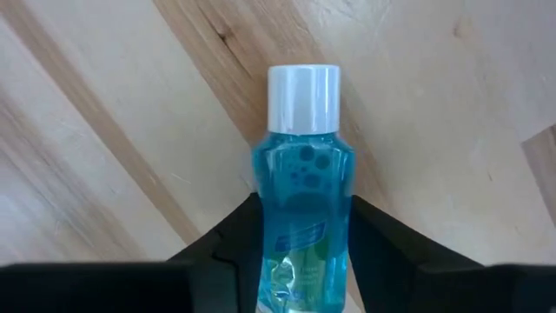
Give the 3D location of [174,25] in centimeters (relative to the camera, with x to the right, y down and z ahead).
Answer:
(-3.3, -4.2, 8.9)

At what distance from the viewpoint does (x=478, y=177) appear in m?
0.11

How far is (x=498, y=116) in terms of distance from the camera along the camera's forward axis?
10.4 cm

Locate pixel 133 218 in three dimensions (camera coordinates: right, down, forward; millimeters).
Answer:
(-54, 23, 105)

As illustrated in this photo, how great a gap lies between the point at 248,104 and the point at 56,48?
6.3 centimetres

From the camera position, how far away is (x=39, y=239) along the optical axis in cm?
10.4

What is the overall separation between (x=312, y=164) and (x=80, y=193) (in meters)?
0.08

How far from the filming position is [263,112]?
0.321 ft

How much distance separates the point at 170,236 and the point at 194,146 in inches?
1.46

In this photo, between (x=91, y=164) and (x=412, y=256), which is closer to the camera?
(x=412, y=256)

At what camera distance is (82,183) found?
0.327 ft

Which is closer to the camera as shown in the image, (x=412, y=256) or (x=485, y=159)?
(x=412, y=256)

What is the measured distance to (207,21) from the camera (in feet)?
0.29

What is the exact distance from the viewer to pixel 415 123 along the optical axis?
0.10 m

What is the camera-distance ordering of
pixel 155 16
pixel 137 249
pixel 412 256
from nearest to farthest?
pixel 412 256
pixel 155 16
pixel 137 249

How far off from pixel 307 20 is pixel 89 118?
8.0cm

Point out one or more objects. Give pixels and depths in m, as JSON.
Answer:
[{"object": "blue mouthwash bottle", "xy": [302, 191], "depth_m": 0.088}]

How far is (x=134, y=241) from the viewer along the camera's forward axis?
107 millimetres
